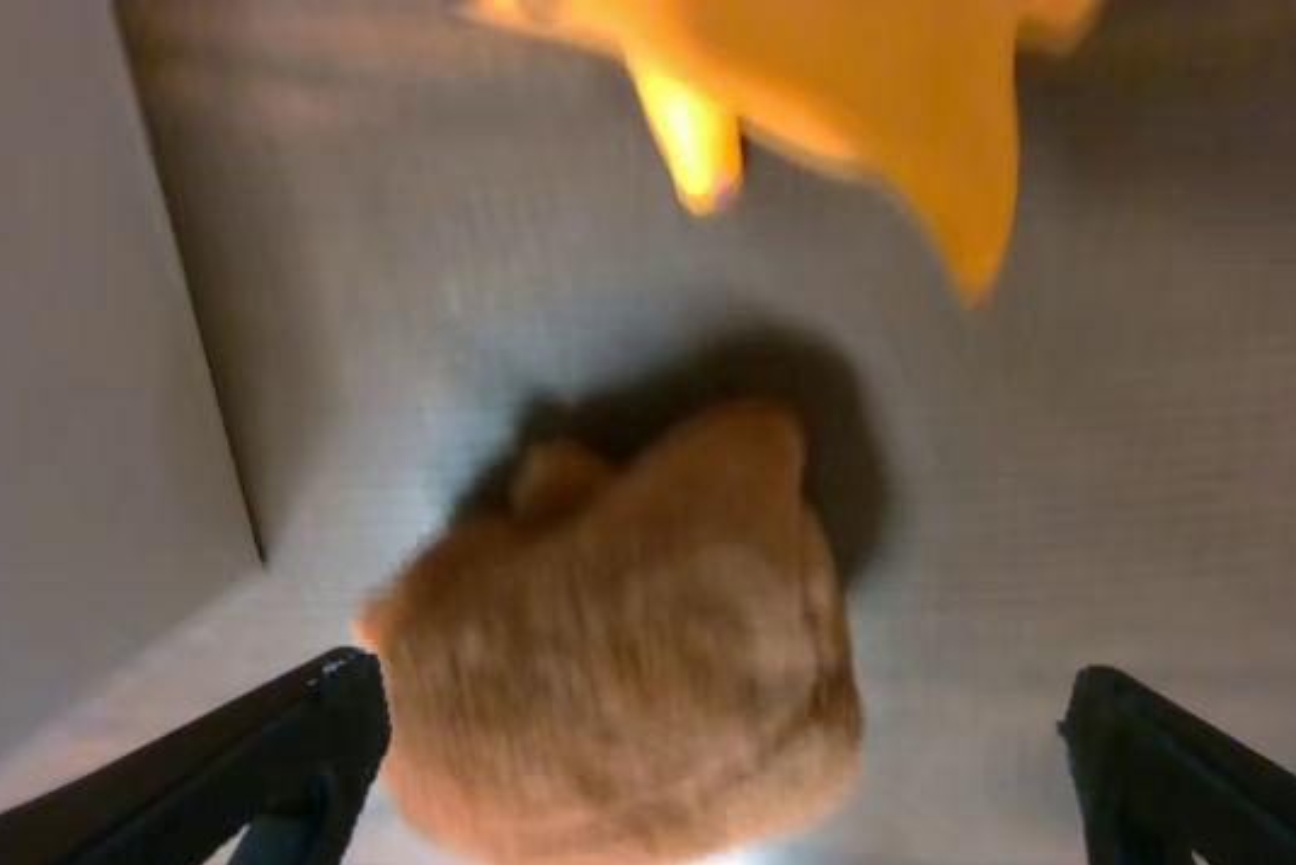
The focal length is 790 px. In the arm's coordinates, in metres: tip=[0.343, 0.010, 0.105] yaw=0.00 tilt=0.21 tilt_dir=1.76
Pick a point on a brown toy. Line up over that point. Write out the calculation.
Brown toy: pixel (606, 638)
Going straight down, the gripper lands at: (732, 549)
Gap right in the picture ≈ -0.023 m
Gap up in the picture ≈ -0.012 m
Picture right, in the arm's axes = (cos(yaw), sin(yaw)) = (cos(0.00), sin(0.00)) = (1.000, 0.000)
Picture up, in the arm's axes = (-sin(yaw), cos(yaw)) = (0.000, 1.000)
Move = gap right × picture right + gap up × picture up = -0.023 × (1.000, 0.000) + (-0.012) × (0.000, 1.000) = (-0.023, -0.012) m
New position = tip + move = (0.343, 0.010) + (-0.023, -0.012) = (0.320, -0.002) m
Distance to move = √((-0.023)² + (-0.012)²) = 0.026 m
Lined up to begin with (within 0.02 m)? 0.026 ≥ 0.02, so no
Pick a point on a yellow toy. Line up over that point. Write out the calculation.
Yellow toy: pixel (863, 83)
Going straight down, the gripper lands at: (732, 549)
Gap right in the picture ≈ 0.021 m
Gap up in the picture ≈ 0.083 m
Picture right, in the arm's axes = (cos(yaw), sin(yaw)) = (cos(0.00), sin(0.00)) = (1.000, 0.000)
Picture up, in the arm's axes = (-sin(yaw), cos(yaw)) = (0.000, 1.000)
Move = gap right × picture right + gap up × picture up = 0.021 × (1.000, 0.000) + 0.083 × (0.000, 1.000) = (0.021, 0.083) m
New position = tip + move = (0.343, 0.010) + (0.021, 0.083) = (0.364, 0.093) m
Distance to move = √(0.021² + 0.083²) = 0.086 m
Lined up to begin with (within 0.02 m)? 0.086 ≥ 0.02, so no
